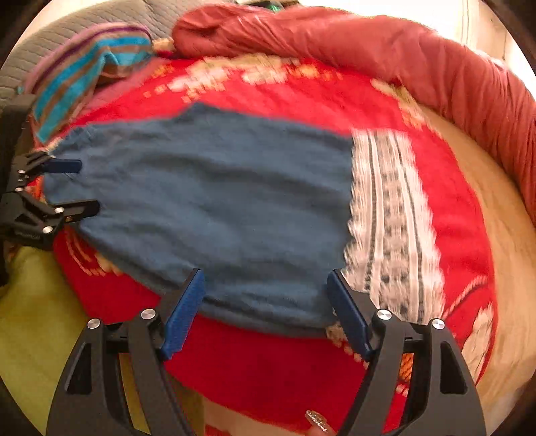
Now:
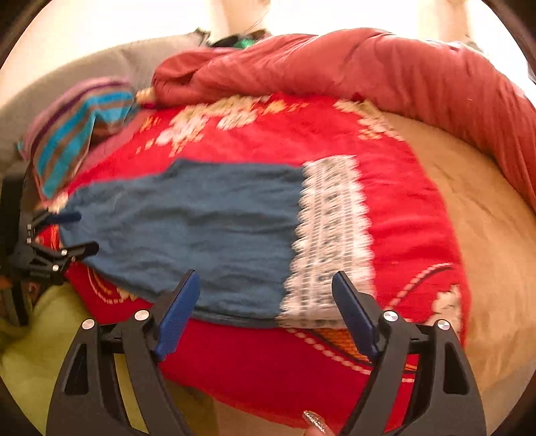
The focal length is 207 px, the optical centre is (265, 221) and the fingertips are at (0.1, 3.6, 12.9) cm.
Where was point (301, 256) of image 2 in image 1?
[358, 244]
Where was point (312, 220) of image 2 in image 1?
[369, 200]
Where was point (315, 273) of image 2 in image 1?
[378, 269]
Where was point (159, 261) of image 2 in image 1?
[158, 224]
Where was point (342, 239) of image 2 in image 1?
[407, 230]
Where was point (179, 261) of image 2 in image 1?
[186, 229]
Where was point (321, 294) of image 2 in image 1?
[388, 302]
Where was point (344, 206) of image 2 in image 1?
[405, 190]
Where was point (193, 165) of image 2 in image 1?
[213, 113]
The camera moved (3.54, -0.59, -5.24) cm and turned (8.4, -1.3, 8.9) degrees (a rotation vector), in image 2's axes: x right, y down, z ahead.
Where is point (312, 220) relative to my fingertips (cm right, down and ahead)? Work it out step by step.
Same point in image 1: (369, 200)
Lens distortion: too large to triangulate
Depth ~ 19.5 cm
Right of the camera = (x - centre x) * depth / focal length = (312 - 265) * 19.5 / 207 = 4.4 cm
Down from the camera = (y - centre y) * depth / focal length = (220 - 221) * 19.5 / 207 = -0.1 cm
Offset = (right, down, depth) - fingertips = (4.4, -0.1, 19.5) - (0.1, 3.6, 12.9) = (4.3, -3.7, 6.6) cm
Between the fingers? no
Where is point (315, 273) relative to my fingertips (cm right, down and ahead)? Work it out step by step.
Same point in image 1: (378, 269)
Lens distortion: too large to triangulate
Depth ~ 15.2 cm
Right of the camera ~ 3.8 cm
Down from the camera ~ 4.0 cm
Offset = (right, down, depth) - fingertips = (3.8, 4.0, 15.2) - (0.1, 3.6, 12.9) = (3.7, 0.4, 2.3) cm
Between the fingers? no
